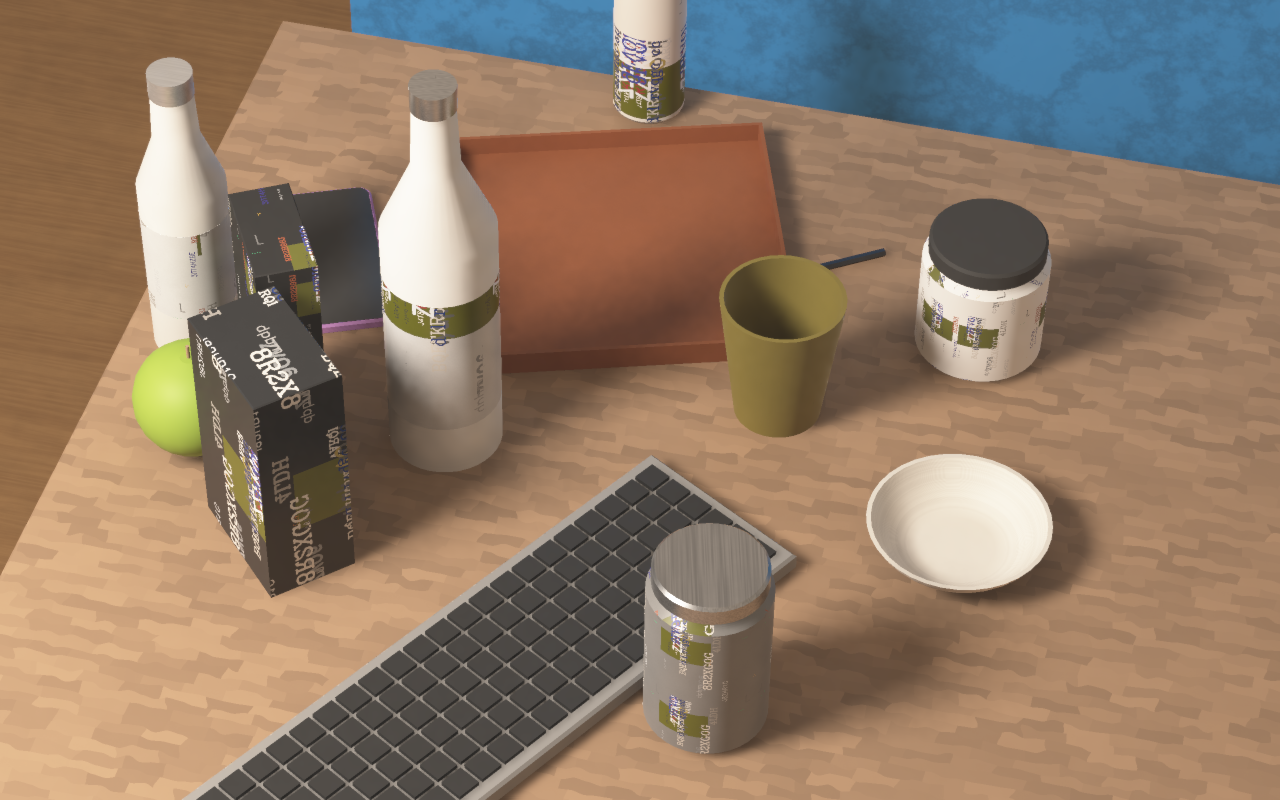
**How far away from the viewer does the box at pixel (273,440) sit?**
2.07 metres

**Checking: how far is the jar at pixel (983,290) from my camera right now?**
2.26 metres

**In this picture, how far from the camera is the tray at pixel (622,240)?**
2.41 metres

**If you measured straight from the jar at pixel (983,290) to the box at pixel (273,440) with a ruler, what would you get?**
0.50 metres

